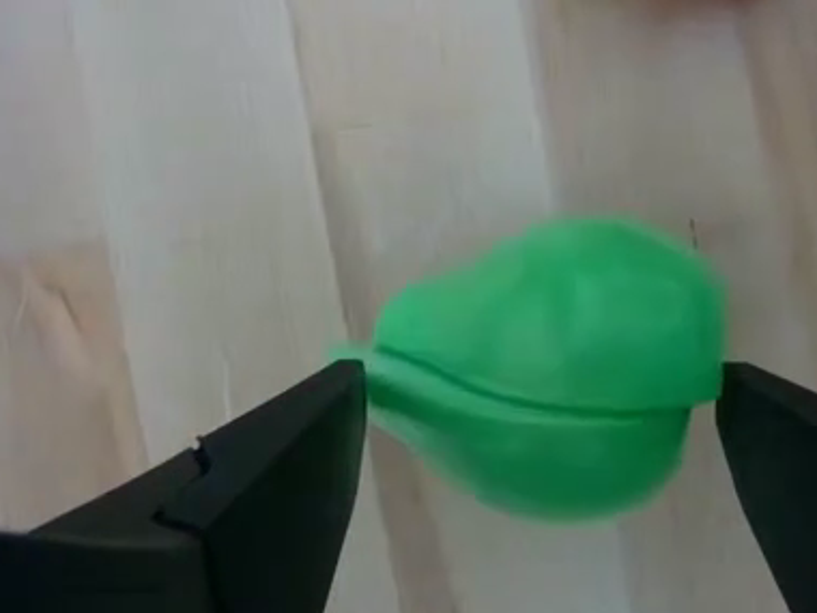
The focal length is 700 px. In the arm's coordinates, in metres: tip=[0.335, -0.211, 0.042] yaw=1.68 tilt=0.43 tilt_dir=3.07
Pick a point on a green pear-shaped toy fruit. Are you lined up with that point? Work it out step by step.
Green pear-shaped toy fruit: pixel (551, 368)
Going straight down, the gripper lands at: (545, 391)
Offset right in the image ≈ 0.000 m
Offset up in the image ≈ 0.003 m
Image right, in the arm's axes = (cos(yaw), sin(yaw)) = (cos(1.68), sin(1.68)) = (-0.109, 0.994)
Image up, in the arm's axes = (-sin(yaw), cos(yaw)) = (-0.994, -0.109)
Move = offset right * image right + offset up * image up = 0.000 * (-0.109, 0.994) + 0.003 * (-0.994, -0.109) = (-0.003, 0.000) m
New position = tip + move = (0.335, -0.211) + (-0.003, 0.000) = (0.332, -0.211) m
Distance to move = sqrt((-0.003)^2 + 0.000^2) = 0.003 m
Lined up (within 0.02 m)? 0.003 < 0.02, so yes
